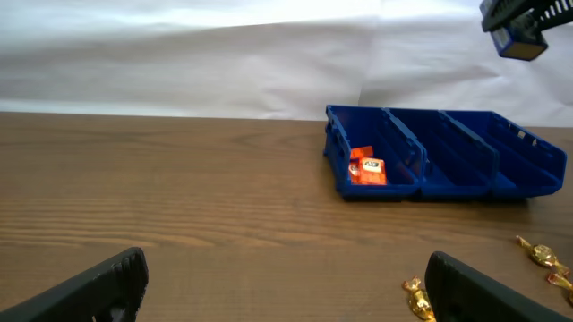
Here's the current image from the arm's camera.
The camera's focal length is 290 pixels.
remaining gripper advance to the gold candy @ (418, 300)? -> 12.1 cm
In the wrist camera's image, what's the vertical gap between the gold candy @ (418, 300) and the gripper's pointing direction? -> down by 16.4 cm
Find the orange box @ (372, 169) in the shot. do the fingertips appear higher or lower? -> lower
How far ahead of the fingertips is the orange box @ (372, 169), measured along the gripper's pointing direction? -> 29.8 cm
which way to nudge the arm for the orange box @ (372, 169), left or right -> right
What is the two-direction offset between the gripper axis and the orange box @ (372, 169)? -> right by 11.1 cm; down by 11.9 cm
